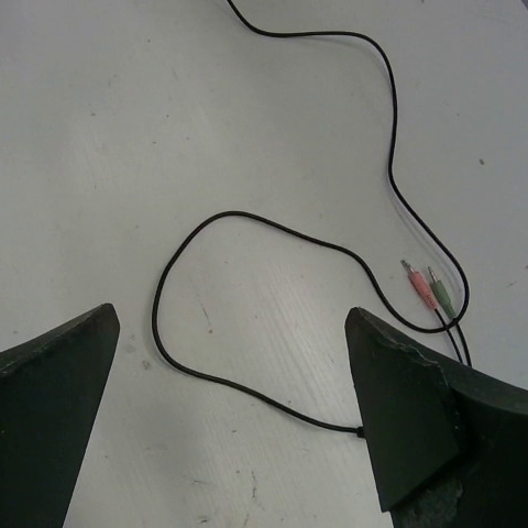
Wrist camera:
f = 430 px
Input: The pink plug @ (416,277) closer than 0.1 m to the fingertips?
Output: no
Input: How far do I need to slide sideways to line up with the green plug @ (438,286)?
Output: right by 0.164 m
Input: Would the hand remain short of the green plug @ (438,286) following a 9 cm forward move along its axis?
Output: yes
